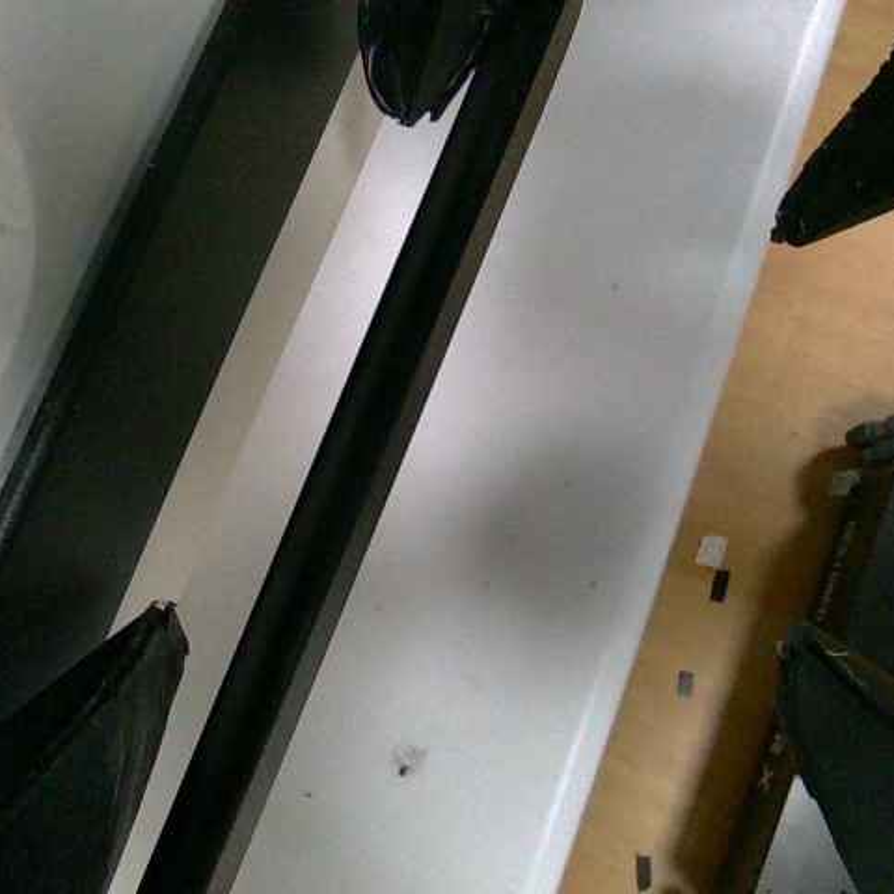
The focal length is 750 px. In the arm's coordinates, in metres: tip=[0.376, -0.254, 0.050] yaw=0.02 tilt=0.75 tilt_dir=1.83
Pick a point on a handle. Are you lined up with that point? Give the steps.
Handle: pixel (345, 468)
Spot straight below the gripper: (517, 611)
Error right in the picture ≈ -0.013 m
Error up in the picture ≈ 0.017 m
Picture right, in the arm's axes = (cos(yaw), sin(yaw)) = (cos(0.02), sin(0.02)) = (1.000, 0.020)
Picture up, in the arm's axes = (-sin(yaw), cos(yaw)) = (-0.020, 1.000)
Move = error right · picture right + error up · picture up = -0.013 · (1.000, 0.020) + 0.017 · (-0.020, 1.000) = (-0.013, 0.017) m
New position = tip + move = (0.376, -0.254) + (-0.013, 0.017) = (0.363, -0.237) m
Distance to move = √((-0.013)² + 0.017²) = 0.021 m
Lined up (within 0.02 m)? 0.021 ≥ 0.02, so no
